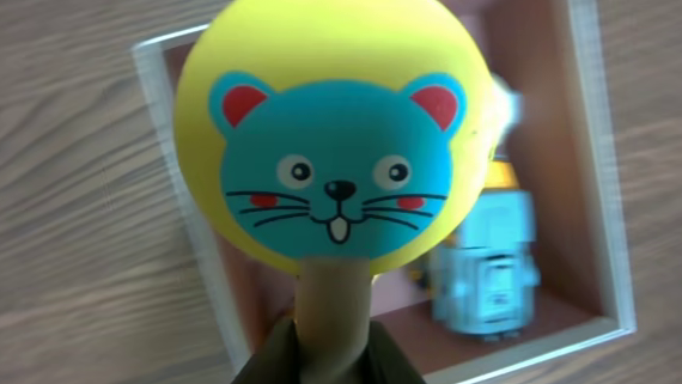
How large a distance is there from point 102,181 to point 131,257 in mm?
53

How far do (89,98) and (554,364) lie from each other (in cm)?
38.4

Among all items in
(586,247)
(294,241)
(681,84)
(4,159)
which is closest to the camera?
(294,241)

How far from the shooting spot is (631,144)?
11.38 inches

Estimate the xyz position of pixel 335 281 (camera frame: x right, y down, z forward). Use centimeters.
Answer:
(-0.1, 1.8, 7.7)

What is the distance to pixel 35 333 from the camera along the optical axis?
24.9cm

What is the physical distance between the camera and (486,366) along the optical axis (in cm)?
20.2

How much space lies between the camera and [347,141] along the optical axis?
0.070 metres

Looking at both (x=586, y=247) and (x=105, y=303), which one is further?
(x=105, y=303)

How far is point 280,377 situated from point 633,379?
0.370m

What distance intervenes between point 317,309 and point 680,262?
357mm

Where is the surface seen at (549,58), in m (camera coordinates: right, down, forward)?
(0.107, -0.069, 0.202)

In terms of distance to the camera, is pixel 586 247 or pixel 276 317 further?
pixel 276 317

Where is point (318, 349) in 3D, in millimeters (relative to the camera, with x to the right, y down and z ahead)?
(-5, 33, 79)

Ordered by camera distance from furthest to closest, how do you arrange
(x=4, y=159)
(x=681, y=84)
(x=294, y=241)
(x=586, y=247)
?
1. (x=681, y=84)
2. (x=4, y=159)
3. (x=586, y=247)
4. (x=294, y=241)

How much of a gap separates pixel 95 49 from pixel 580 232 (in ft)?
0.994

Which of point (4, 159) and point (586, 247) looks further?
point (4, 159)

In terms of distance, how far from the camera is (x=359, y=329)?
7.9 cm

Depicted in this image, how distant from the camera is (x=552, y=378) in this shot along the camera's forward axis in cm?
30.6

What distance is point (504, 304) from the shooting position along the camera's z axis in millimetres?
211

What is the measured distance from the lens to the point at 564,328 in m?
0.214

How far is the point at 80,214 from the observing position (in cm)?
24.4

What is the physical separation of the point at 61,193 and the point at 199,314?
11.7 centimetres
